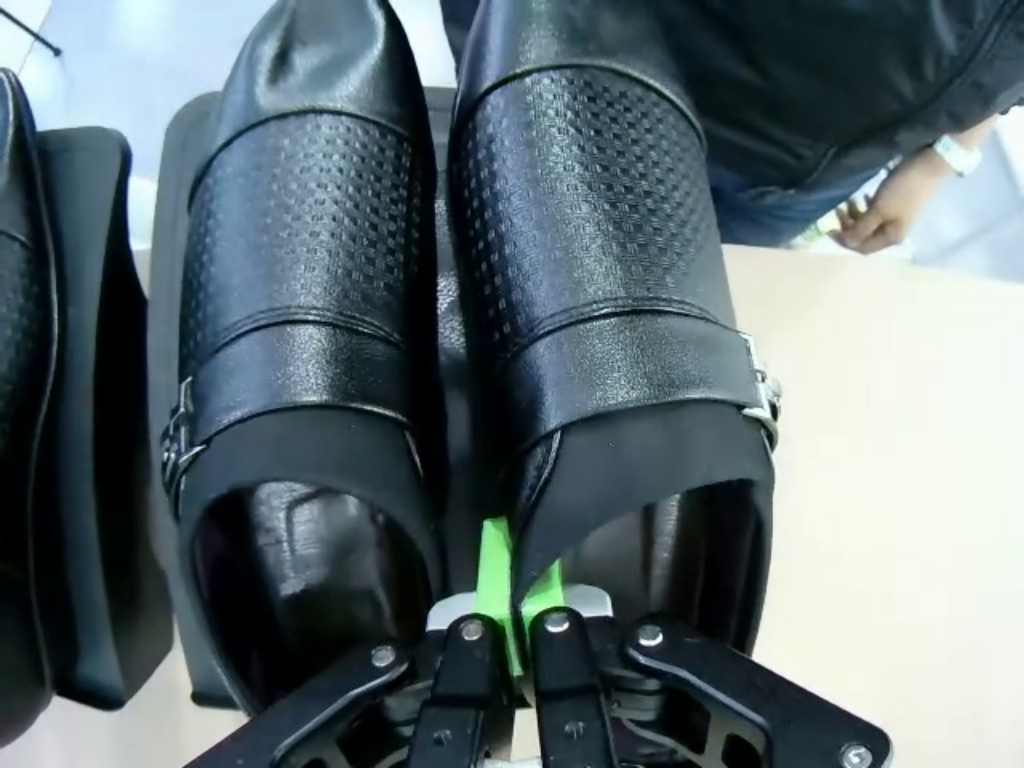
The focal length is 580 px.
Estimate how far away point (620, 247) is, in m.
0.13
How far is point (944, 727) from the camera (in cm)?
33.1
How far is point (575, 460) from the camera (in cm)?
11.6
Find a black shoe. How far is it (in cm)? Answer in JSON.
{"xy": [624, 396], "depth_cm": 11.8}
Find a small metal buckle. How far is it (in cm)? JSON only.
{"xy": [765, 407], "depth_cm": 12.6}
